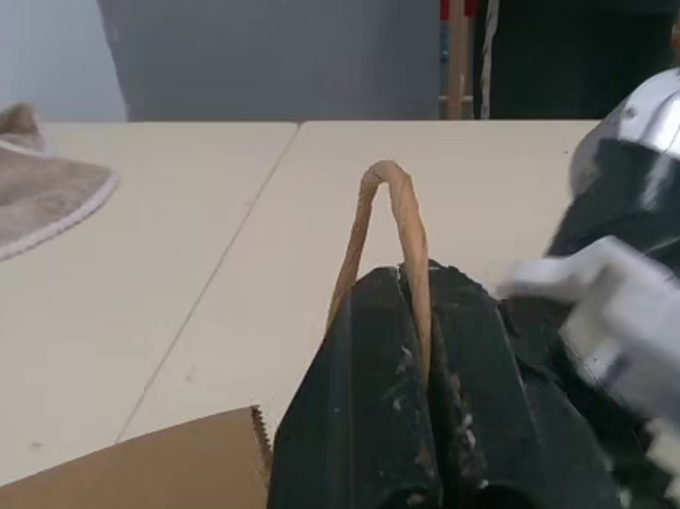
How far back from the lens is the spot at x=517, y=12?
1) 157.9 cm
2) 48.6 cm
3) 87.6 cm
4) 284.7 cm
3)
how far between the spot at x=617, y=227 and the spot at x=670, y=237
1.6 cm
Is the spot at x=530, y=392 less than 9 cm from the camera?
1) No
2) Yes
2)
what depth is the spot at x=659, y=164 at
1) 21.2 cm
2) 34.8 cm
1)
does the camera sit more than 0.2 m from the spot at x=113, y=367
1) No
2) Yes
2)
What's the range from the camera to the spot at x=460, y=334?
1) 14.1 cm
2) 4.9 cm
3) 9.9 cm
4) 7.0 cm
4)
